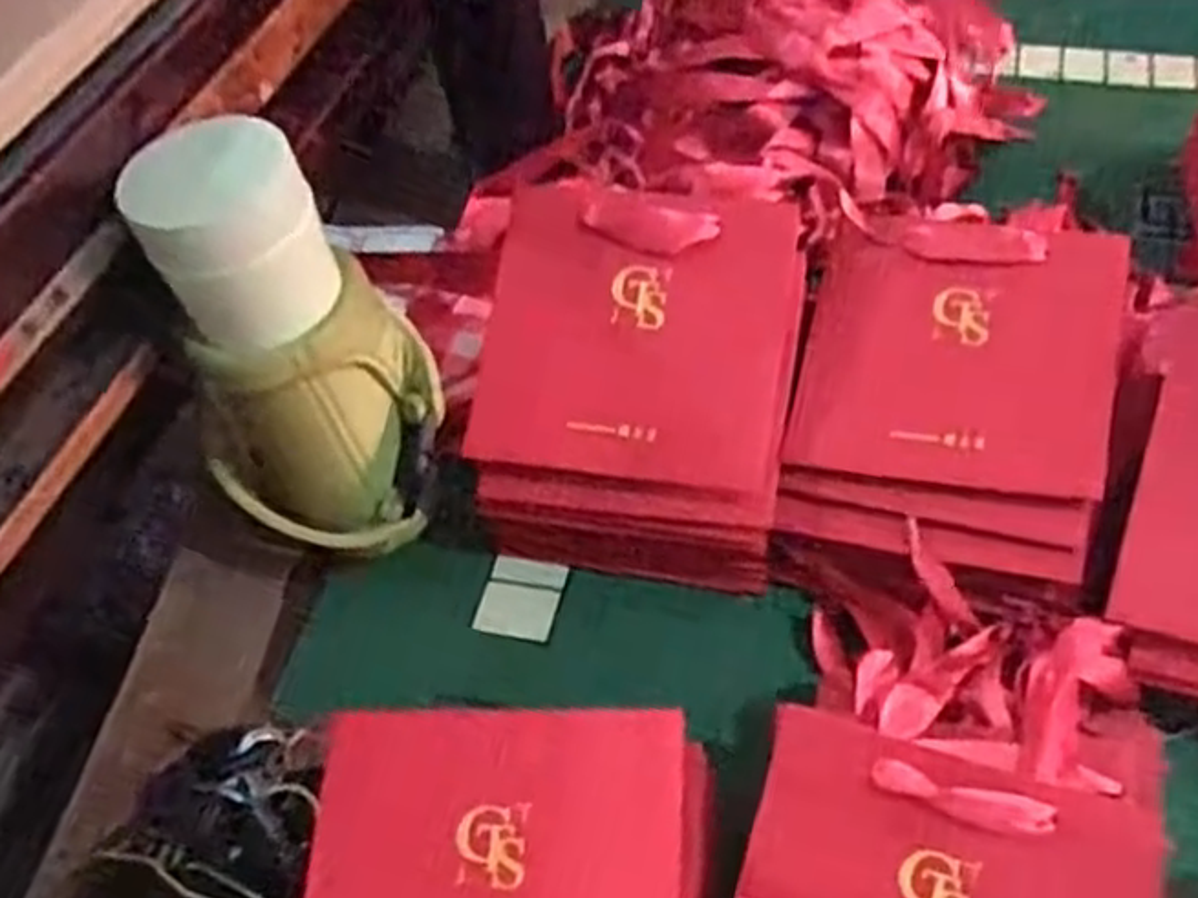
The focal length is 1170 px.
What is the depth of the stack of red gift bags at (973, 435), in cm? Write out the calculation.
Endpoints: (958, 221), (910, 591)
True size ~ 17.8 cm
Size in pixels = sqrt((958 - 910)**2 + (591 - 221)**2) = 373 px
Depth = focal length * true size / size in pixels = 1170 * 17.8 / 373 = 55.8 cm
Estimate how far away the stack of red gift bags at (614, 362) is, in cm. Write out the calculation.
Endpoints: (652, 193), (601, 570)
True size ~ 18.6 cm
Size in pixels = sqrt((652 - 601)**2 + (570 - 193)**2) = 380 px
Depth = focal length * true size / size in pixels = 1170 * 18.6 / 380 = 57.3 cm
